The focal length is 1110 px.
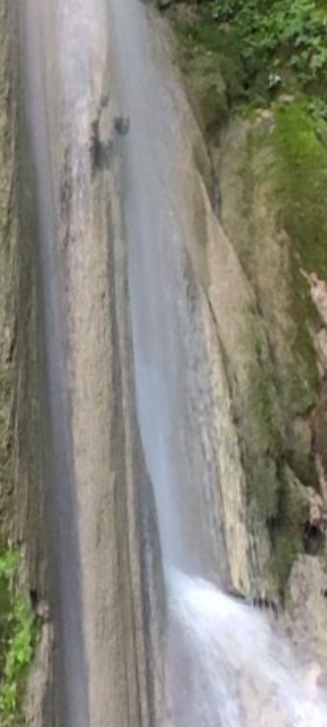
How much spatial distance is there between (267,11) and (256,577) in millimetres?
5937

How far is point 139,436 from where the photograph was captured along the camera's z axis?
7.88 meters

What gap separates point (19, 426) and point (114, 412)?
72cm

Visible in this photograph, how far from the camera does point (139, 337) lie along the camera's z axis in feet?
29.5

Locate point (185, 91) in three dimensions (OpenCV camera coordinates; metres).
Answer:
(0.22, -2.60, 10.52)

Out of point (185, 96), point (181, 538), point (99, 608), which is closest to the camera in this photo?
point (99, 608)

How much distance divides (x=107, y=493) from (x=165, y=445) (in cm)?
135

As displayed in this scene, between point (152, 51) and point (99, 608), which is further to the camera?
point (152, 51)

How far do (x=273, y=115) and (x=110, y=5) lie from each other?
2059mm

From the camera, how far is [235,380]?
9006 millimetres

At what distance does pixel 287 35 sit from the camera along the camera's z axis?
10876mm

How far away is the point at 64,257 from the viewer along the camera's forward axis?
8.01 meters

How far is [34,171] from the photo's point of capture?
8.14 meters

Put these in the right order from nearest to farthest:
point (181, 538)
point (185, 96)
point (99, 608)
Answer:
point (99, 608) < point (181, 538) < point (185, 96)

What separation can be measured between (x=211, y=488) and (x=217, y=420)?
0.54 m

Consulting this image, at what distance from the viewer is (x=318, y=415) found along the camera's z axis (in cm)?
916

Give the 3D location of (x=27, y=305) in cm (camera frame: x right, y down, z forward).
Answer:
(-93, -40, 759)

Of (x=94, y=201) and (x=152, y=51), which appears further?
(x=152, y=51)

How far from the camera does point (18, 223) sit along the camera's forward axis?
771cm

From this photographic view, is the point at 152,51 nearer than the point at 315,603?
No

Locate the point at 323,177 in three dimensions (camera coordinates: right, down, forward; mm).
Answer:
(1389, -1624, 9697)

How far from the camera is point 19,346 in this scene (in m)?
7.40

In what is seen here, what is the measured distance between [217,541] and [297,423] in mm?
1330
